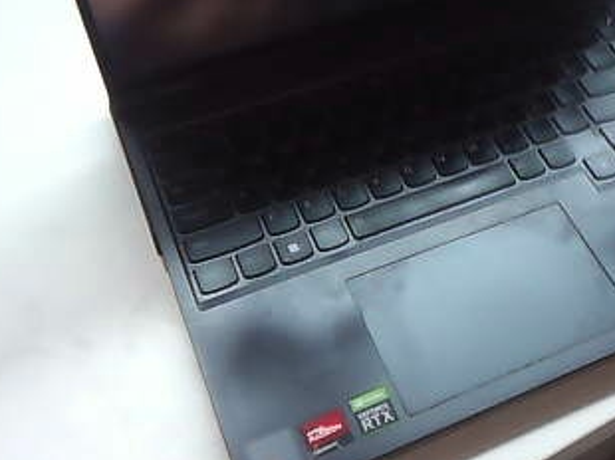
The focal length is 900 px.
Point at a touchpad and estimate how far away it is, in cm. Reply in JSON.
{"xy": [487, 302], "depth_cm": 43.4}
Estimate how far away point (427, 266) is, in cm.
44.5
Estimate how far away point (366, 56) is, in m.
0.536
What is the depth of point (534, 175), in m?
0.485
